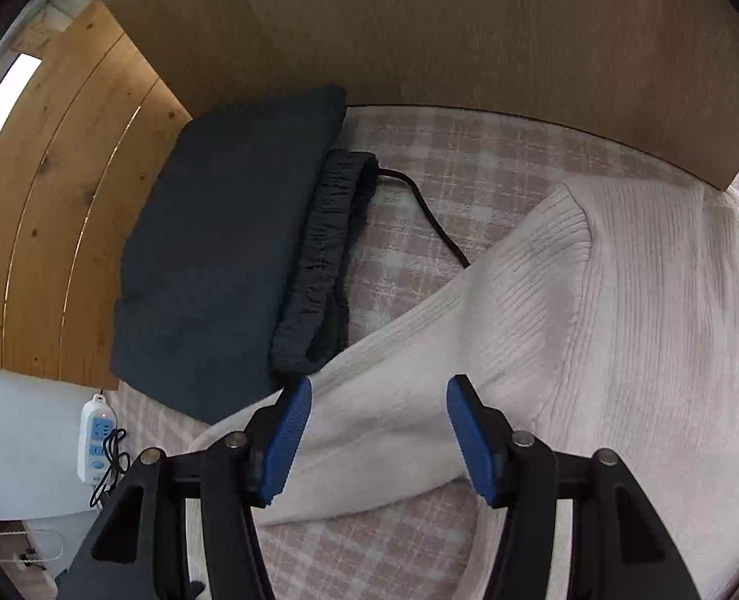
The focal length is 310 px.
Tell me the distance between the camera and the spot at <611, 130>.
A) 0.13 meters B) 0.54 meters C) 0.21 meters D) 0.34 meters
A) 0.13 meters
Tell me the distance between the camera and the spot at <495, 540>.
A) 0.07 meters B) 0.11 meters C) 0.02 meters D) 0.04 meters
B) 0.11 meters
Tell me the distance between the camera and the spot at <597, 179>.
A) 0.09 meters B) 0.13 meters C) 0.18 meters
B) 0.13 meters
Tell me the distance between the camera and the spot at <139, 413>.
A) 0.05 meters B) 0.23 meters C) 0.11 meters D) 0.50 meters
B) 0.23 meters
